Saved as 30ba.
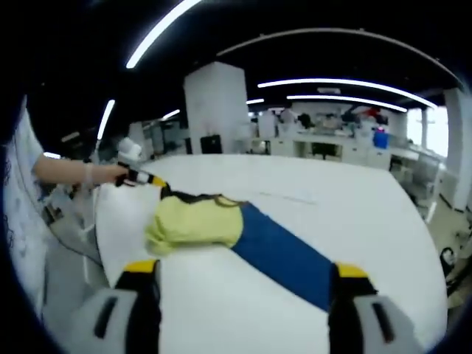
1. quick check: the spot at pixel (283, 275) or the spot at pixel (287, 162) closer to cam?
the spot at pixel (283, 275)
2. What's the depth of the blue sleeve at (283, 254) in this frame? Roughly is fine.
~297 millimeters
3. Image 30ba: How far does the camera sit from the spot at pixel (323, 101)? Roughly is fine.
~4830 millimeters
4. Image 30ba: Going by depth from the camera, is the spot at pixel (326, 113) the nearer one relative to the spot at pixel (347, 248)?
no
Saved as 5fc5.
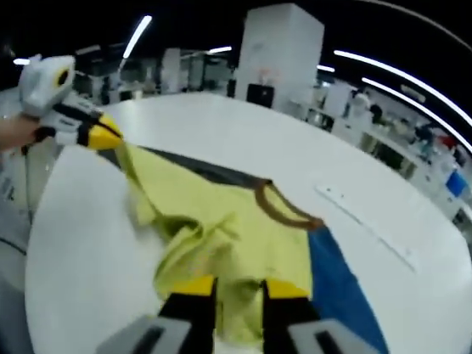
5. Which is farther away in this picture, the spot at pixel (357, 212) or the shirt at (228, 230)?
the spot at pixel (357, 212)
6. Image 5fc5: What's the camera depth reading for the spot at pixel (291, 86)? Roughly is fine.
~2494 millimeters
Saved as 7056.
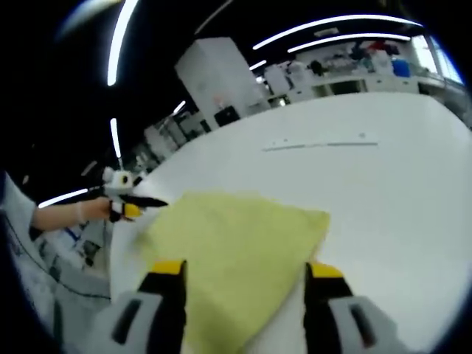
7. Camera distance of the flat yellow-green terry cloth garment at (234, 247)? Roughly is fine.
~189 millimeters
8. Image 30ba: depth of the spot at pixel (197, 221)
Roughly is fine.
~425 millimeters
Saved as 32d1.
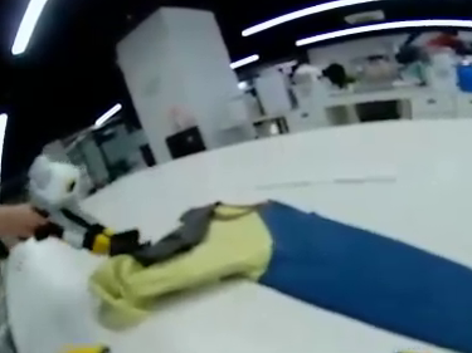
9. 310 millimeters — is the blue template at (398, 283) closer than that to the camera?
yes
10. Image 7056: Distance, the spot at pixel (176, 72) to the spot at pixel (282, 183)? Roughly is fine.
~3724 millimeters
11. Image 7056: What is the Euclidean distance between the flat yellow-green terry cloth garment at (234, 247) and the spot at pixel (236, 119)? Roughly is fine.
~2704 millimeters
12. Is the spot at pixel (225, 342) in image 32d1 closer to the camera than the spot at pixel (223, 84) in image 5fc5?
yes
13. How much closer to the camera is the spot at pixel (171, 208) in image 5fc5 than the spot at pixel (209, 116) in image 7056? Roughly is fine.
2699 millimeters
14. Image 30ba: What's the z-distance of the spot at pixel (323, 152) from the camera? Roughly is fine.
~2886 millimeters
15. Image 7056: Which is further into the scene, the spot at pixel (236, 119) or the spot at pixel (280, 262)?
the spot at pixel (236, 119)
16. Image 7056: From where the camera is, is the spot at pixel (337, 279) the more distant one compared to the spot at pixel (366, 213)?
no
